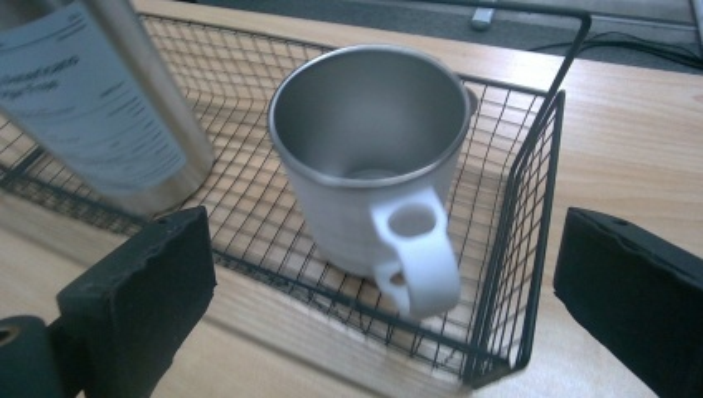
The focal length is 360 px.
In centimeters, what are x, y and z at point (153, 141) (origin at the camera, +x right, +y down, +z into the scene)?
(-11.8, -3.4, 21.5)

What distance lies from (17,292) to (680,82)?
0.51m

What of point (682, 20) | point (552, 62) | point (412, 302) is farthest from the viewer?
point (682, 20)

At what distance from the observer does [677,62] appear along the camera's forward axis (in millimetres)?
1236

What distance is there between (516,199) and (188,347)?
222 millimetres

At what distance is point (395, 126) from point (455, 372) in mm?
139

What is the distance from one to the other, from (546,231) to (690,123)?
0.23m

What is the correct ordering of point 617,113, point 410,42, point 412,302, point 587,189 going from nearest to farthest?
point 412,302 < point 587,189 < point 617,113 < point 410,42

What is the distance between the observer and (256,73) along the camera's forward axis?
1.113 ft

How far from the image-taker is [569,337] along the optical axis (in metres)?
0.19

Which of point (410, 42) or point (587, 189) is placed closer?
point (587, 189)

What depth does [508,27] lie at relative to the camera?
1396 mm

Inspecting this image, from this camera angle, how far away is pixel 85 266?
0.24 meters

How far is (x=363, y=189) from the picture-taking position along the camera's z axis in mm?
131

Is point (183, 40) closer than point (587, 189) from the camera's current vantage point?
No

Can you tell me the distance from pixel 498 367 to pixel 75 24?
0.22 meters

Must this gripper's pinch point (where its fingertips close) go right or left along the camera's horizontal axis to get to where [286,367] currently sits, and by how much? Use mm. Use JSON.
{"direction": "left", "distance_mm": 44}

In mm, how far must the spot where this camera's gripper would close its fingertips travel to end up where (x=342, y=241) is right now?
62

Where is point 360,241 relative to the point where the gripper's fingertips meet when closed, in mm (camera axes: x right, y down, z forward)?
(-4, 13, 52)

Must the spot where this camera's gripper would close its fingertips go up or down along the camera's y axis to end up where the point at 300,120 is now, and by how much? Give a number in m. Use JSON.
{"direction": "up", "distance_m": 0.047}

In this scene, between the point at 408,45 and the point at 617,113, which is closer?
the point at 617,113

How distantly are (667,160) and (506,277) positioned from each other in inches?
6.19

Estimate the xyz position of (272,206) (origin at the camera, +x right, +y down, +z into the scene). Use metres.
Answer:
(-0.055, 0.006, 0.252)

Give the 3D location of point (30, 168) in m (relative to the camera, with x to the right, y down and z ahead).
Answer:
(-0.262, -0.025, 0.292)

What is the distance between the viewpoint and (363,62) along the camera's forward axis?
0.607ft

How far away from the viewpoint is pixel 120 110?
0.627 ft

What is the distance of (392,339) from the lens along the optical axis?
0.652 ft
